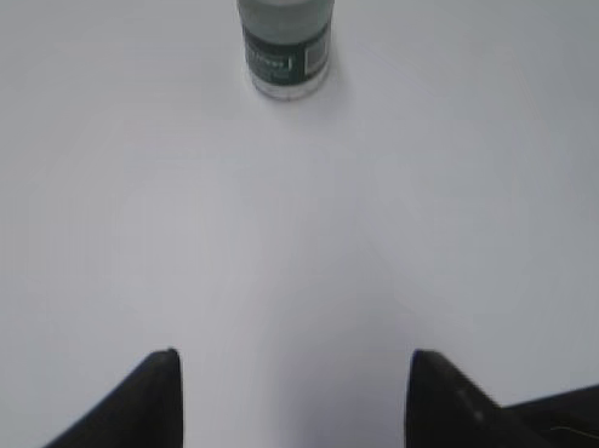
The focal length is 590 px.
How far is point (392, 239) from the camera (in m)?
0.41
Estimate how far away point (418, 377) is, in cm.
11.0
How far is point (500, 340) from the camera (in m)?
0.39
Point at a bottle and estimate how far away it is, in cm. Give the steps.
Position in the image: (285, 0)
Edges: (244, 32), (329, 32)
Size in the image = 329 - 244 = 85 px
True size: about 5.2 cm
Distance = focal length * true size / size in the image = 590 * 5.2 / 85 = 36.1 cm
